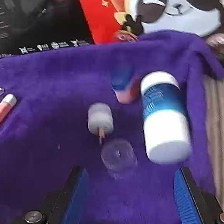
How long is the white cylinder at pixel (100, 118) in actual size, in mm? 34 millimeters
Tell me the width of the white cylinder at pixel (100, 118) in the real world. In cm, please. 2.4 centimeters
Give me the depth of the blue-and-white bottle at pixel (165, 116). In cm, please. 17.8 centimeters
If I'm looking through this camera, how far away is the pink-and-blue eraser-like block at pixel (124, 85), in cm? 22.0 centimeters
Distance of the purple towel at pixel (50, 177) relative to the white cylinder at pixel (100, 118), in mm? 72 millimeters
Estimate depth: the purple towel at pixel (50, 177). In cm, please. 20.1 centimeters
